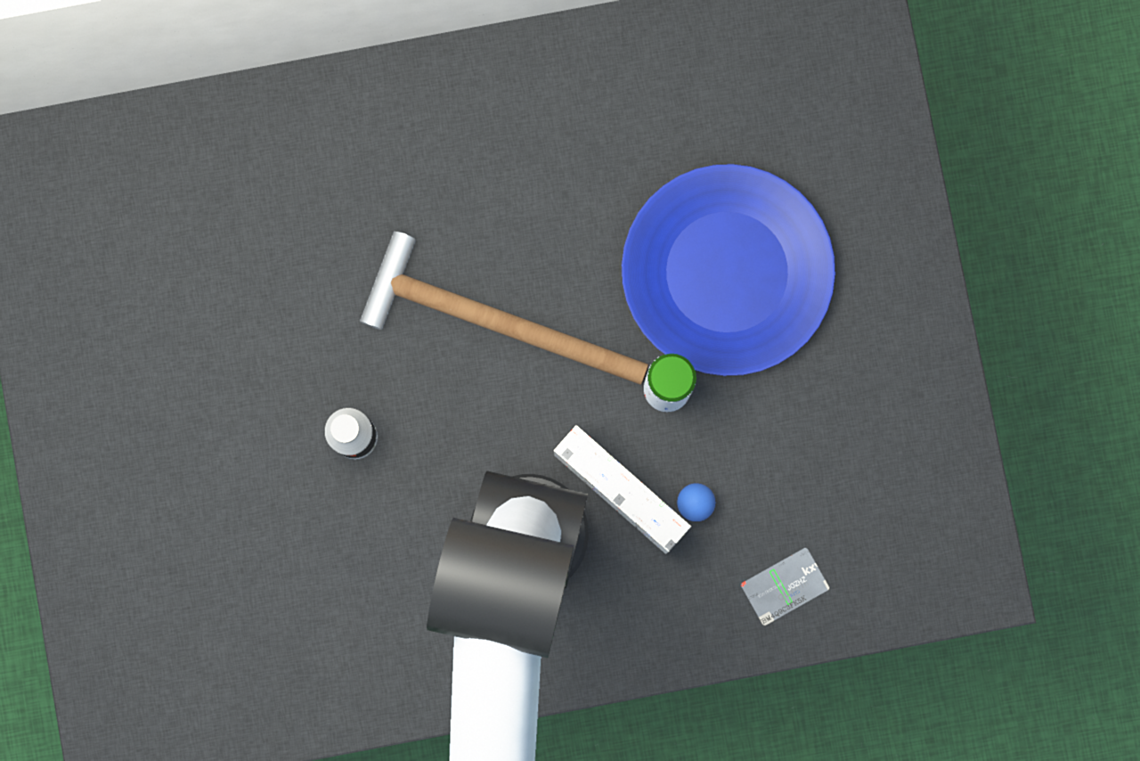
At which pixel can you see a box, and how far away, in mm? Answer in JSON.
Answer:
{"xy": [621, 489], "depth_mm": 2541}

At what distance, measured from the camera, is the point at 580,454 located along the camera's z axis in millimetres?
2545

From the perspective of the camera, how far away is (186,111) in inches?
105.13

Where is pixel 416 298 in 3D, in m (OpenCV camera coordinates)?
(-0.174, -0.092, 2.627)

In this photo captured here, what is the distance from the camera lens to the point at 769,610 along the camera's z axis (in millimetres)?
2612

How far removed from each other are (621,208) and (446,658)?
550 millimetres

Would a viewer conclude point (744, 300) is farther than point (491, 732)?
Yes

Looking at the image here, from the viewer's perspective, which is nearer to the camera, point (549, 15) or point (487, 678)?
point (487, 678)

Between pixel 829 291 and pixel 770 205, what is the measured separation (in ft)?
0.396

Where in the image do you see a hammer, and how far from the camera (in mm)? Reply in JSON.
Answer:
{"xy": [483, 315], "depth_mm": 2621}

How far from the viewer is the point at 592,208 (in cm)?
265.9

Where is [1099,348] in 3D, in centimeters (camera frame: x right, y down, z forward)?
(76.0, -4.5, 332.3)

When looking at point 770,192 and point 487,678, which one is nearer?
point 487,678

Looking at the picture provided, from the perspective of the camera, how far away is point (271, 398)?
8.653ft

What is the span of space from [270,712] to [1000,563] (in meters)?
0.840

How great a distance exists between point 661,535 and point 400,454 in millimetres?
319

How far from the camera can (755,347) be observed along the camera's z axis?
103.53 inches

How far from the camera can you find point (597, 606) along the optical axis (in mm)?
2614

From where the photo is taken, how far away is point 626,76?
267.4 cm
